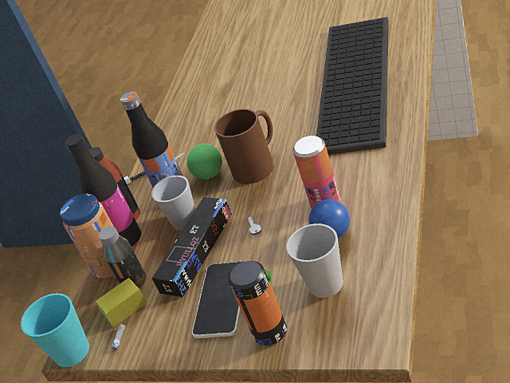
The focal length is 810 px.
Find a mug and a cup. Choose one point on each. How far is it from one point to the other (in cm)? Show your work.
Mug: at (246, 145), depth: about 143.6 cm
Cup: at (320, 270), depth: about 118.6 cm
Difference in the image plane: about 22.5 cm
Depth difference = 143.6 - 118.6 = 25.0 cm
Straight-line distance = sqrt(difference in the image plane^2 + depth difference^2) = sqrt(22.5^2 + 25.0^2) = 33.6 cm
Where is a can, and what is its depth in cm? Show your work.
Pixel: (257, 302)
Opposite edges: (240, 310), (274, 296)
Size in the image = sqrt((274 - 240)^2 + (310 - 296)^2) = 37 px
Real size: about 5.2 cm
Depth = focal length * real size / size in the image = 810 * 5.2 / 37 = 113.8 cm
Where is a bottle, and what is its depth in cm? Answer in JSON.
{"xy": [103, 189], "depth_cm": 136.9}
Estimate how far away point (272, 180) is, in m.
1.481
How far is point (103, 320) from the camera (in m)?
1.334
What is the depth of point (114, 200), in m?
1.393
